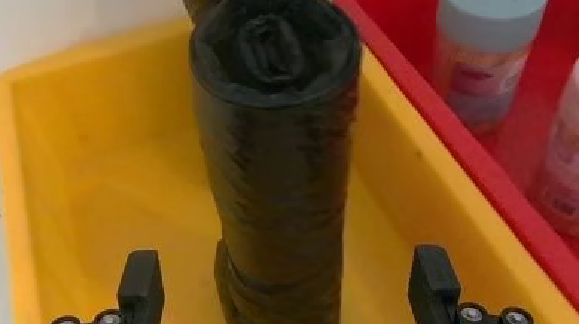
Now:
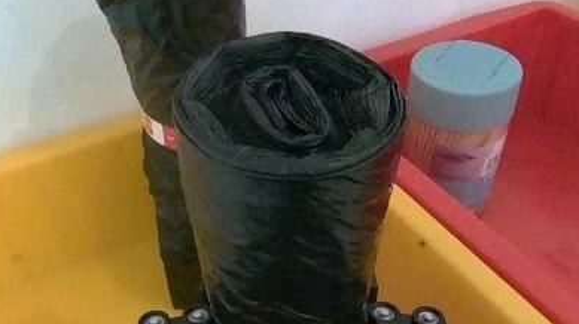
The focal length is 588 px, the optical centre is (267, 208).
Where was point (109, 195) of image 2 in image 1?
[162, 88]
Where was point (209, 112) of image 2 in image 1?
[213, 53]
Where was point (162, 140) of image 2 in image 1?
hidden
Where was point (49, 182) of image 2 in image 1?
[112, 74]
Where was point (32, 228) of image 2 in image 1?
[97, 112]
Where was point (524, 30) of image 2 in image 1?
out of view
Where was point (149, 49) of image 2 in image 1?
out of view
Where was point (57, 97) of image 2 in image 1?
out of view
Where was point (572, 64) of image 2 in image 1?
out of view
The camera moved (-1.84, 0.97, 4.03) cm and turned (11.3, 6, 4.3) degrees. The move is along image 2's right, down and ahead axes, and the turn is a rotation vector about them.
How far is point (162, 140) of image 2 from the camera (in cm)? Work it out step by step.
In image 1: hidden, so can't triangulate
Estimated depth ≈ 23.1 cm
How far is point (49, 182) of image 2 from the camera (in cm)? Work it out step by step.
In image 1: (112, 74)
Lens distortion: small
With the camera's turn undone = (112, 74) rotated by (-11.3, -6, -4.3) degrees = (43, 204)
Disparity in y = 204 - 182 = 22 px
Pixels from centre = 204 - 208 = -4 px
Depth = (focal length × move down - pixels from centre × move ahead) / disparity = (588 × 0.97 - (-4) × 4.03) / 22 = (570.36 - (-16.12)) / 22 = 586.48 / 22 = 26.7 cm
